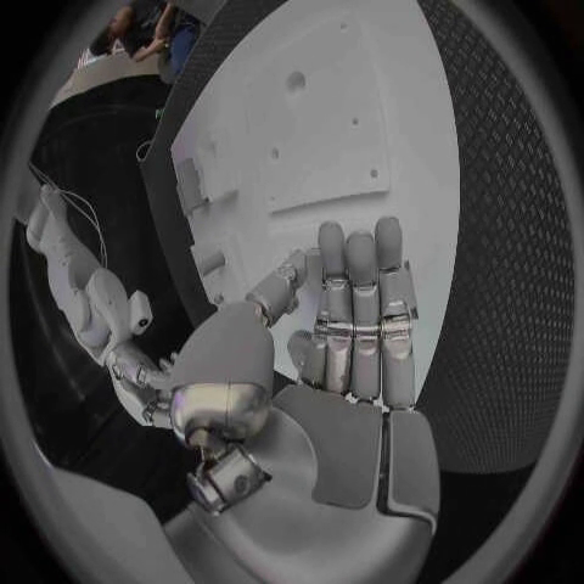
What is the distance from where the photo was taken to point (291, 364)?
10.05 inches

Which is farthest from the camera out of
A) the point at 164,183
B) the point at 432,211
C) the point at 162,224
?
the point at 162,224

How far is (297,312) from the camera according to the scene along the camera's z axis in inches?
7.67

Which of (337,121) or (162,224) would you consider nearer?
(337,121)

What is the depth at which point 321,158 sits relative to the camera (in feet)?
0.34

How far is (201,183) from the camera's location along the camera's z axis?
183 millimetres

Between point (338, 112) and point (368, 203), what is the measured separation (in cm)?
5.6

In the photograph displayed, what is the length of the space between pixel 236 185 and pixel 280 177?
63mm

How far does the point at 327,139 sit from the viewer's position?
0.314ft

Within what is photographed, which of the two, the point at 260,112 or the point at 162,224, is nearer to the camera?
the point at 260,112

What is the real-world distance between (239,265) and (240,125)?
0.14 metres

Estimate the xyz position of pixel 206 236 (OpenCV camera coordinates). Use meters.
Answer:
(-0.149, -0.074, 0.249)

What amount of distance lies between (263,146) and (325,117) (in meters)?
0.06

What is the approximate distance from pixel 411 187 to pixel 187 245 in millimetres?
399

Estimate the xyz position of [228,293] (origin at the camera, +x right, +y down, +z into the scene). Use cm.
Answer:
(-10.7, 0.3, 25.3)

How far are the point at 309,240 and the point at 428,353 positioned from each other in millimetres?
140

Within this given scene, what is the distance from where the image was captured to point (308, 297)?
0.17 m

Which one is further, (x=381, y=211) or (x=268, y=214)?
(x=268, y=214)

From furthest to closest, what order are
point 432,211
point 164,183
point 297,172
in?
1. point 164,183
2. point 297,172
3. point 432,211

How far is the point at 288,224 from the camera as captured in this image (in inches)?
5.93

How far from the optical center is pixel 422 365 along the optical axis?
4.98 inches

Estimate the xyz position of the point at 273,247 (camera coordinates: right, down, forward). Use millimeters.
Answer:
(-22, -37, 170)

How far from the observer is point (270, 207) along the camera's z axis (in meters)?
0.14
